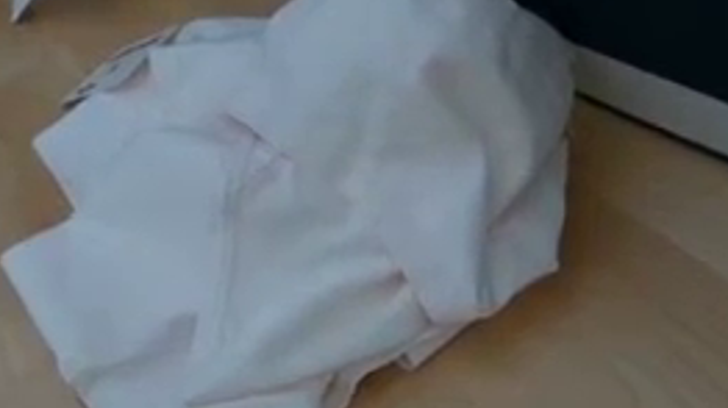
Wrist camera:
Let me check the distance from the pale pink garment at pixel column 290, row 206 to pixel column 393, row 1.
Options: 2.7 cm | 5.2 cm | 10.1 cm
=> 5.2 cm
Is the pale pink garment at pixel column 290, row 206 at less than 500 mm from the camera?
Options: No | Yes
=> Yes
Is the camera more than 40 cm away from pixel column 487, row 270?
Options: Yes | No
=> No
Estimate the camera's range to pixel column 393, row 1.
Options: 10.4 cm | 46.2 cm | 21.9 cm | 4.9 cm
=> 21.9 cm
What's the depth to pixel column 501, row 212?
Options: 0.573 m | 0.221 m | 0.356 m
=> 0.221 m
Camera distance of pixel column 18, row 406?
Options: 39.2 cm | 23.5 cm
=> 23.5 cm
